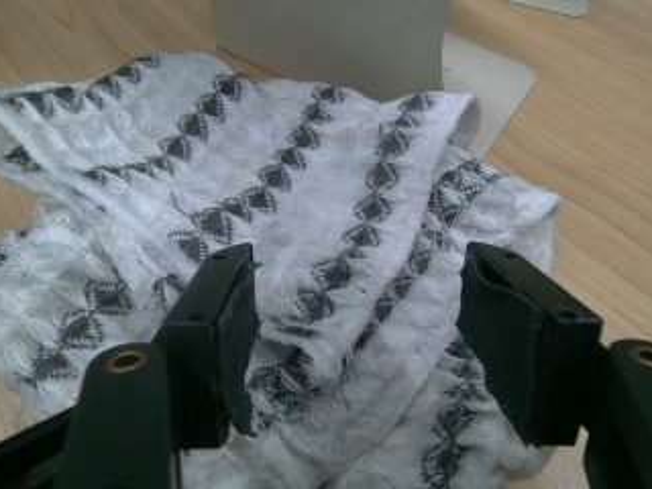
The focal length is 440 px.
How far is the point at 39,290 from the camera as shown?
0.355ft

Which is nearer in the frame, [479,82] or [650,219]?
[650,219]

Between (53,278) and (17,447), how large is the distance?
6.0cm

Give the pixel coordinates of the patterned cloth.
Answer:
[298,235]

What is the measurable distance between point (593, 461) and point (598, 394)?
0.01 metres

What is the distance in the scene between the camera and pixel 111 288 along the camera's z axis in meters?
0.10

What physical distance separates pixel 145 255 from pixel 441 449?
8.8 centimetres

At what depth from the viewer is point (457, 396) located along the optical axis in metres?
0.12

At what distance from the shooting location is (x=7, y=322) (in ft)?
0.35

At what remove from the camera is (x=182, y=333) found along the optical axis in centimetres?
6.6

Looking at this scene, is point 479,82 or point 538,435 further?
point 479,82

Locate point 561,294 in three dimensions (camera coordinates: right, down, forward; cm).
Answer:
(3.9, 0.8, 7.4)

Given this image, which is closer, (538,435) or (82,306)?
(538,435)

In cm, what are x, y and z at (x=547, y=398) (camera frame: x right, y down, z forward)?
(3.5, 2.4, 7.0)

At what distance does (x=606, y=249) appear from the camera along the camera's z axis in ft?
0.54

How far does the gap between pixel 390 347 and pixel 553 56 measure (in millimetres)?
195

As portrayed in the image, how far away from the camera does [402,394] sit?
118 mm

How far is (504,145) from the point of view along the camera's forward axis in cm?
19.0
